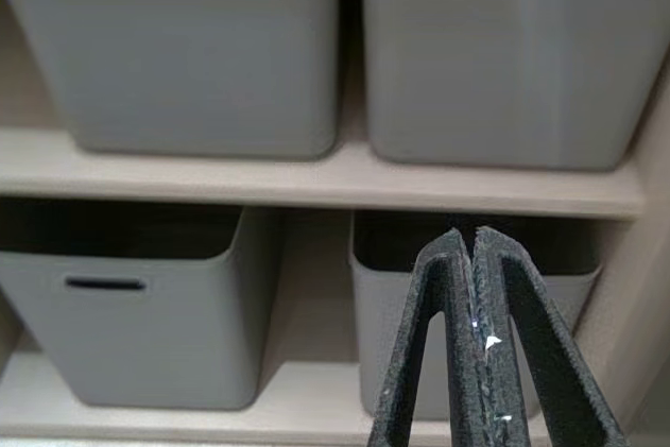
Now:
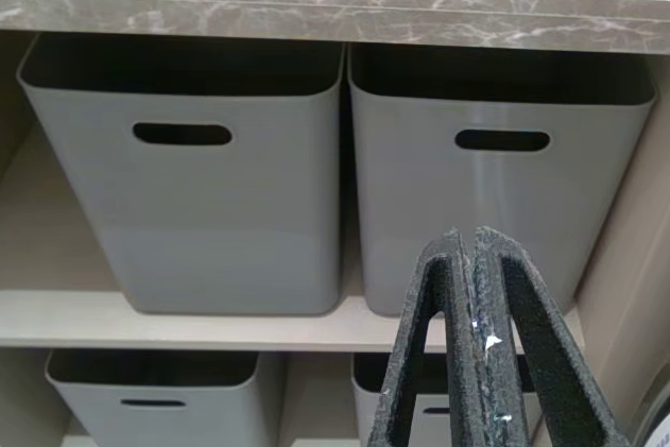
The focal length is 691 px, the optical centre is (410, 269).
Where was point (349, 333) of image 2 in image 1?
[350, 185]
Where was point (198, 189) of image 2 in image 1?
out of view
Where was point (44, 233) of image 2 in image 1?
out of view
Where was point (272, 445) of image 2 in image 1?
[256, 353]
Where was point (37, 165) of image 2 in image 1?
out of view
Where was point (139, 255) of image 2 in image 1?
[79, 55]
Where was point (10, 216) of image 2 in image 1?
out of view
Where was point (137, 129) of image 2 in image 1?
out of view
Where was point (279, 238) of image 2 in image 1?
[260, 29]
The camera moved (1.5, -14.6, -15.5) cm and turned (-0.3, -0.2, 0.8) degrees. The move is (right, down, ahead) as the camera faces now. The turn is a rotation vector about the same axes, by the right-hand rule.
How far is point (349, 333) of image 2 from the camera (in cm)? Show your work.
Match in image 1: (350, 185)
Lens distortion: small
Without the rotation = (350, 185) rotated by (0.3, 0.2, -0.8) degrees = (351, 182)
Disparity in y = 182 - 333 = -151 px
Pixels from centre = 182 - 269 = -87 px
Depth = (focal length × move down - pixels from centre × move ahead) / disparity = (691 × (-14.6) - (-87) × (-15.5)) / (-151) = (-10088.6 - 1348.5) / (-151) = -11437.1 / (-151) = 75.7 cm
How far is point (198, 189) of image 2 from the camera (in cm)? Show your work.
Match in image 1: out of view, so can't triangulate
Depth ≈ 59.9 cm
